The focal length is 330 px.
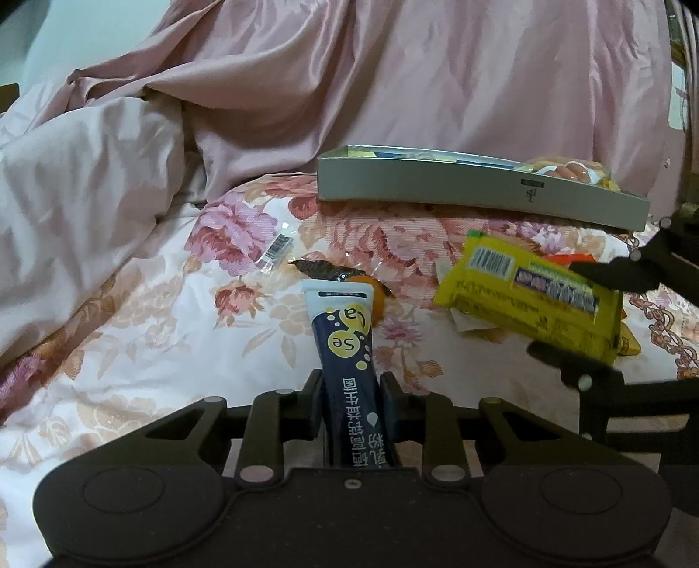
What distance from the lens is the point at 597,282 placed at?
142 millimetres

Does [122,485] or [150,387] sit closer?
[122,485]

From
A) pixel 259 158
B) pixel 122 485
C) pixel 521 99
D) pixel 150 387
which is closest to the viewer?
pixel 122 485

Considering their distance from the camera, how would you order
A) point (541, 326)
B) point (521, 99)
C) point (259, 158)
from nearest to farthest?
1. point (541, 326)
2. point (259, 158)
3. point (521, 99)

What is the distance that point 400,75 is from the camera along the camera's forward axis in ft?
1.579

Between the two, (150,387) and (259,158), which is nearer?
(150,387)

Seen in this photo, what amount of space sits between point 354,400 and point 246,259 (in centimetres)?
19.8

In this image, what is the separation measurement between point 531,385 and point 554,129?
1.881 ft

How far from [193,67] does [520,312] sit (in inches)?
15.57

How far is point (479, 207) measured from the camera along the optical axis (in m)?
0.265

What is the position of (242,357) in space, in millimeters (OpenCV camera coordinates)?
(-71, 36, 199)

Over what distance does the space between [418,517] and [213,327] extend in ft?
0.686

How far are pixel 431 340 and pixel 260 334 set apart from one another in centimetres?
11.8

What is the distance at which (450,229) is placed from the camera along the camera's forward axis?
271 mm

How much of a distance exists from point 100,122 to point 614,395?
1.361 ft

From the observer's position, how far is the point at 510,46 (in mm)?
389

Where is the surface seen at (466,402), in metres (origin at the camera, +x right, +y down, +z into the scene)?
(0.064, 0.057, 0.169)

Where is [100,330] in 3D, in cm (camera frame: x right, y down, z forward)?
(-20.5, 2.4, 20.6)

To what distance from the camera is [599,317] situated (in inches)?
5.33

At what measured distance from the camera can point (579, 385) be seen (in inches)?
4.75

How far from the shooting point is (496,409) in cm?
8.5

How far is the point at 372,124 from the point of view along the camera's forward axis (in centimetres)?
51.6

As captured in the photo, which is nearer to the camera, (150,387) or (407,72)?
(150,387)
